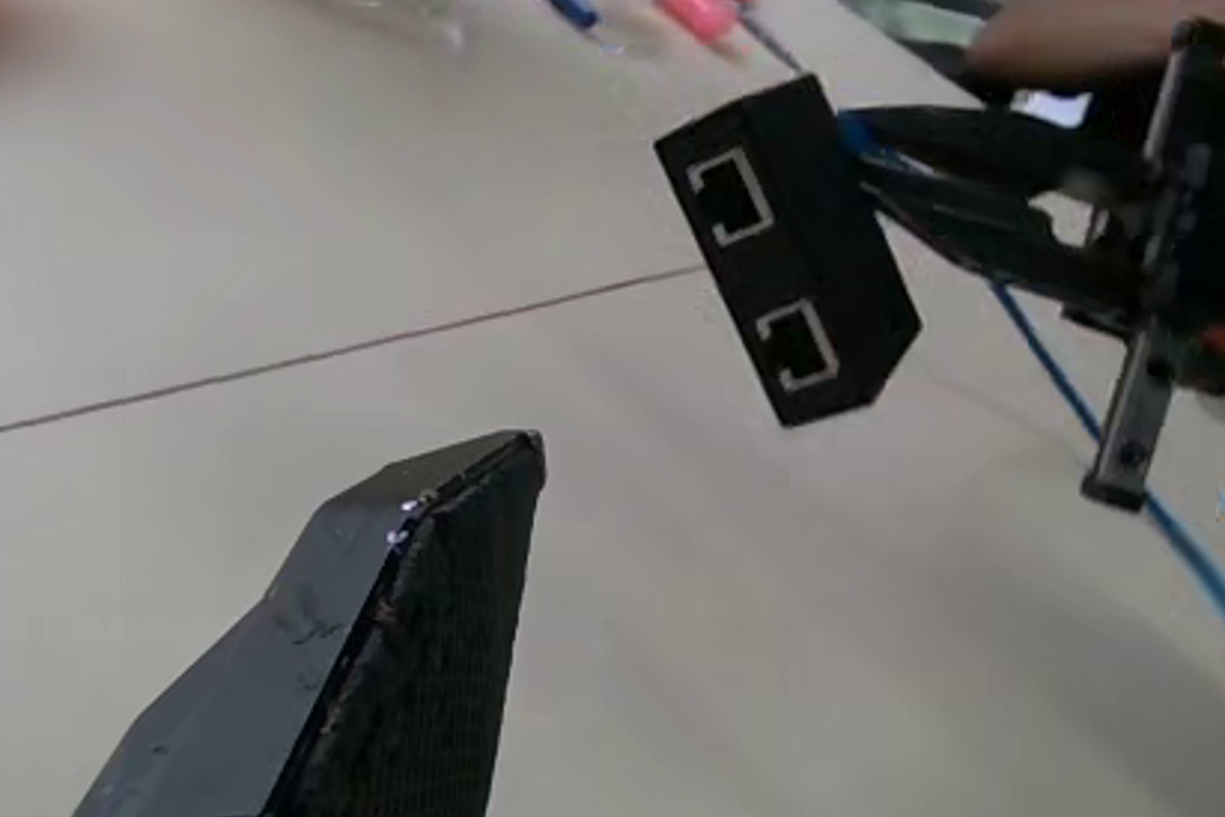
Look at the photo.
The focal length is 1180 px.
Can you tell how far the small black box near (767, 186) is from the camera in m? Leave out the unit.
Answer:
0.24
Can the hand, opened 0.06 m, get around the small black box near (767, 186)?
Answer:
Yes
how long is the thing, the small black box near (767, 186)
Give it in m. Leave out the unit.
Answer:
0.07
